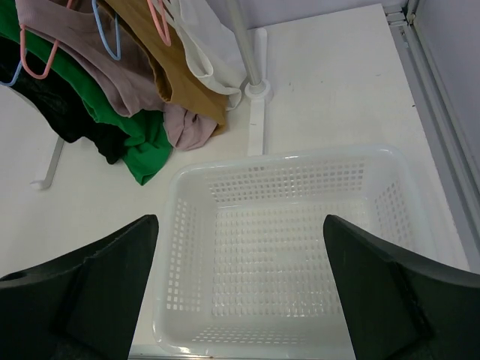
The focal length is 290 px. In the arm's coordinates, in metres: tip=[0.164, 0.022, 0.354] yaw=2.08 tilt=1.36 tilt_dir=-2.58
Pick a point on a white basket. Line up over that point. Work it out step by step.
White basket: pixel (247, 290)
Where the gripper would land: (295, 297)
Offset right in the picture ≈ -0.073 m
Offset up in the picture ≈ 0.012 m
Picture right, in the arm's axes = (cos(yaw), sin(yaw)) = (cos(2.08), sin(2.08)) = (-0.487, 0.873)
Picture up, in the arm's axes = (-sin(yaw), cos(yaw)) = (-0.873, -0.487)
Move = offset right · picture right + offset up · picture up = -0.073 · (-0.487, 0.873) + 0.012 · (-0.873, -0.487) = (0.025, -0.070) m
New position = tip + move = (0.164, 0.022) + (0.025, -0.070) = (0.189, -0.048) m
Length of the move = √(0.025² + (-0.070)²) = 0.074 m
Already lined up (within 0.02 m)? 0.074 ≥ 0.02, so no
